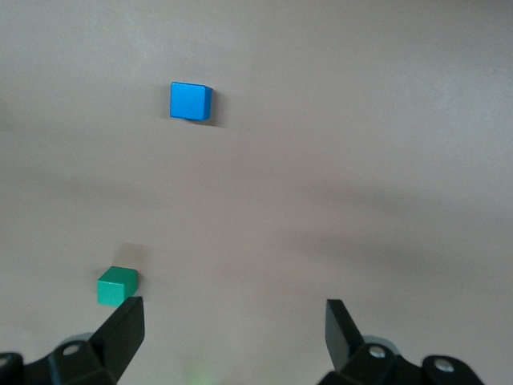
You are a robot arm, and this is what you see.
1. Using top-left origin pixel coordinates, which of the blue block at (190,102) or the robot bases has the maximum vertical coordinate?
the robot bases
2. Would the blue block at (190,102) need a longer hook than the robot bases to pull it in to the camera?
yes
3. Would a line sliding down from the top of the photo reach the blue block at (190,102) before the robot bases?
yes
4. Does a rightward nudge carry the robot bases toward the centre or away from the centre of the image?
toward the centre
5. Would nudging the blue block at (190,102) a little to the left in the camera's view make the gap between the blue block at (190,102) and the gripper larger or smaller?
larger
